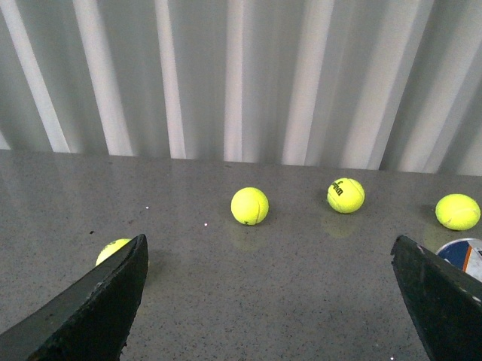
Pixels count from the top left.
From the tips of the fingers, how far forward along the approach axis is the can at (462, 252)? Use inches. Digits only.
6.6

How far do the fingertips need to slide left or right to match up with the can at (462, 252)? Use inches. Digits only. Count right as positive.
9.2

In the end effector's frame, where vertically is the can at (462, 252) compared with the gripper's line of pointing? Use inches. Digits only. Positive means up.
-6.2

